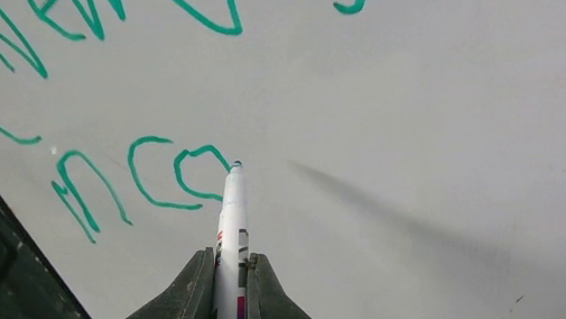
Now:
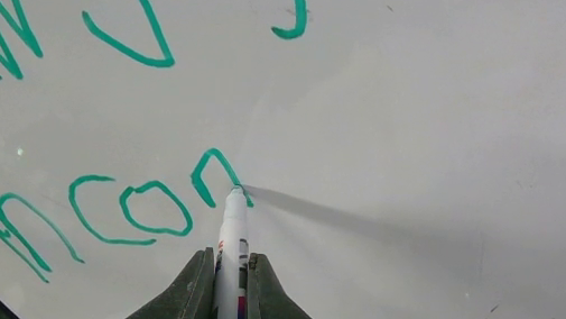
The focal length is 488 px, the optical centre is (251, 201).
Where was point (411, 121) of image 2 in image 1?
[453, 99]
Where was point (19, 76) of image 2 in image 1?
[101, 37]
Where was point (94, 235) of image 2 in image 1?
[145, 196]
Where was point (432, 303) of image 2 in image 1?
[458, 288]
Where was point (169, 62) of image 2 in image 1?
[237, 30]
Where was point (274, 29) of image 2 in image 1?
[335, 4]
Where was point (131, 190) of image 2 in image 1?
[186, 153]
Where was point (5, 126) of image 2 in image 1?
[81, 84]
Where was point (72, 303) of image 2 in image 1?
[114, 266]
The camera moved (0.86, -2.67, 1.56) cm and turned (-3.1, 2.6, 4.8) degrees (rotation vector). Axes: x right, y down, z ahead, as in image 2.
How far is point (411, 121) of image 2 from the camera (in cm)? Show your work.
Match in image 1: (453, 99)
Lens distortion: small
With the camera's turn undone = (453, 99) rotated by (3.1, -2.6, -4.8) degrees = (420, 57)
Disparity in y = 57 - 121 = -64 px
Pixels from centre = 57 - 201 = -144 px
Depth = (focal length * move down - pixels from centre * move ahead) / disparity = (488 * (-2.67) - (-144) * 1.56) / (-64) = (-1302.96 - (-224.64)) / (-64) = -1078.32 / (-64) = 16.8 cm
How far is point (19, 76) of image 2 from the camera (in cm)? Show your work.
Match in image 1: (101, 37)
Lens distortion: small
With the camera's turn undone = (101, 37) rotated by (3.1, -2.6, -4.8) degrees = (58, 19)
Disparity in y = 19 - 76 = -57 px
Pixels from centre = 19 - 201 = -182 px
Depth = (focal length * move down - pixels from centre * move ahead) / disparity = (488 * (-2.67) - (-182) * 1.56) / (-57) = (-1302.96 - (-283.92)) / (-57) = -1019.04 / (-57) = 17.9 cm
